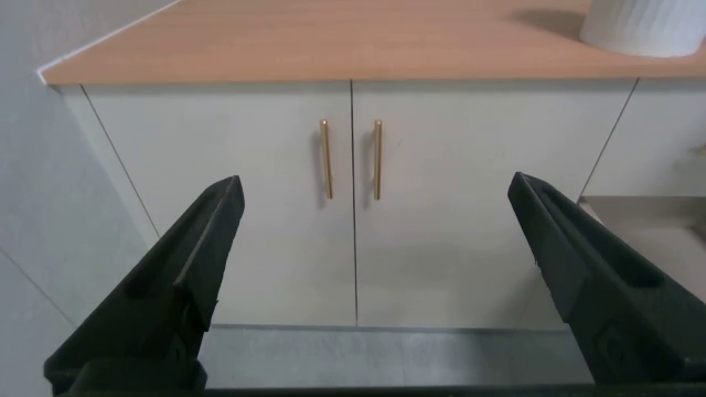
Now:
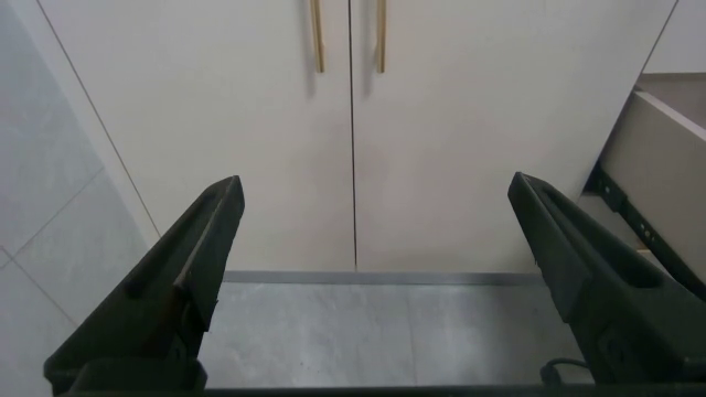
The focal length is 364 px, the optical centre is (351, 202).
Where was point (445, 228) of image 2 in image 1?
[431, 296]
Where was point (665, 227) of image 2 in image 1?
hidden
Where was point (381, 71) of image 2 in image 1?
[377, 198]
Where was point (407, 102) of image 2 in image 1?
[399, 212]
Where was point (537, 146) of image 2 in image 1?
[505, 241]
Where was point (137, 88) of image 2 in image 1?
[182, 200]
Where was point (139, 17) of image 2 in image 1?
[188, 157]
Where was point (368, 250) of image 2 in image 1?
[367, 310]
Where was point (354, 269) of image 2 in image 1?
[355, 324]
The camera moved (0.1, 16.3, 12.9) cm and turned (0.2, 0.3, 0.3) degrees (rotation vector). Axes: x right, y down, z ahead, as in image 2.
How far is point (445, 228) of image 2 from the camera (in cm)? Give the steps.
In image 1: (431, 296)
Lens distortion: small
With the camera's turn undone = (431, 296) rotated by (-0.2, -0.3, -0.3) degrees = (430, 297)
Disparity in y = 297 - 228 = 69 px
Pixels from centre = 297 - 202 = 95 px
Depth = (focal length * move down - pixels from centre * move ahead) / disparity = (364 * 16.3 - 95 * 12.9) / 69 = (5933.2 - 1225.5) / 69 = 4707.7 / 69 = 68.2 cm
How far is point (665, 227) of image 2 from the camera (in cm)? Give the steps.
In image 1: hidden, so can't triangulate
Estimated depth ≈ 46.0 cm
